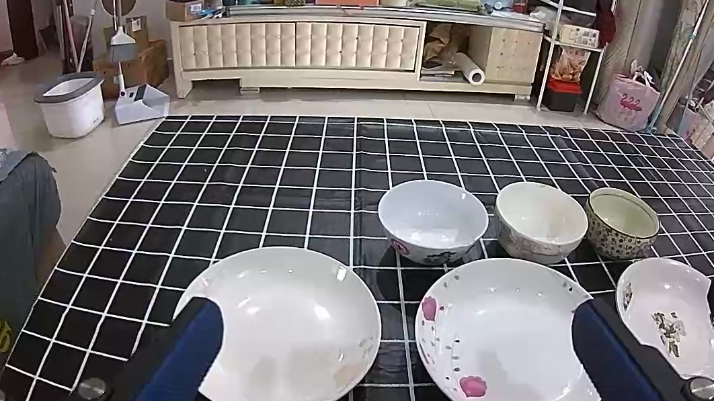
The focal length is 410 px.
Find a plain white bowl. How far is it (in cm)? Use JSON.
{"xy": [431, 219], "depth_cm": 46.9}
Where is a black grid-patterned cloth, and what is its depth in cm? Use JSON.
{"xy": [214, 186], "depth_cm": 51.9}
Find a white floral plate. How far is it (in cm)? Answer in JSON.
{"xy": [495, 320], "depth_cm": 37.2}
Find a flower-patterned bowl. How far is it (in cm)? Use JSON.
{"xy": [622, 235], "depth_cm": 42.0}
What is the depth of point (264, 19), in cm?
161.0
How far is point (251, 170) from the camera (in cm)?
55.7
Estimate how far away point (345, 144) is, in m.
0.64
